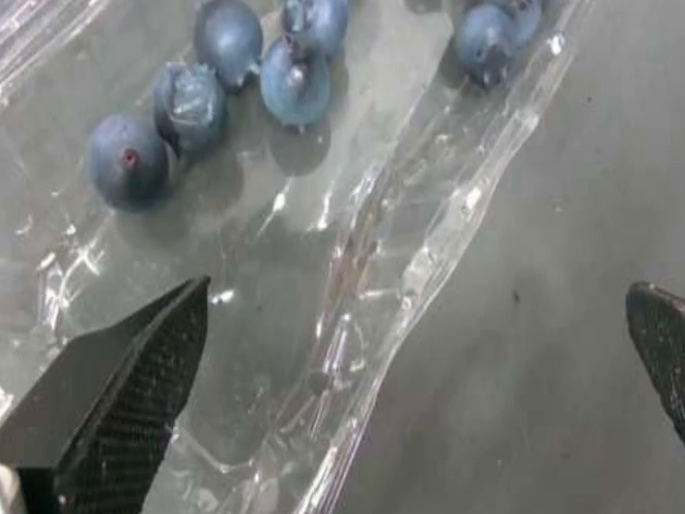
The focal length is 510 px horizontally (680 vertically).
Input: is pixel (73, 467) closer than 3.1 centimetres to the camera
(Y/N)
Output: N
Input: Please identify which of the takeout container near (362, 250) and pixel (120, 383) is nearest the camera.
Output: pixel (120, 383)
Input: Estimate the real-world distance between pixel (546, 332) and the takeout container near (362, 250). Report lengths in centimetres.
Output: about 6.0 centimetres
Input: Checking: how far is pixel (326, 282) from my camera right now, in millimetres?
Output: about 144 millimetres
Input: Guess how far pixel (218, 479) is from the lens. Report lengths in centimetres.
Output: about 12.6 centimetres
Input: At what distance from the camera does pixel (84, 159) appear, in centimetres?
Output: about 14.2 centimetres
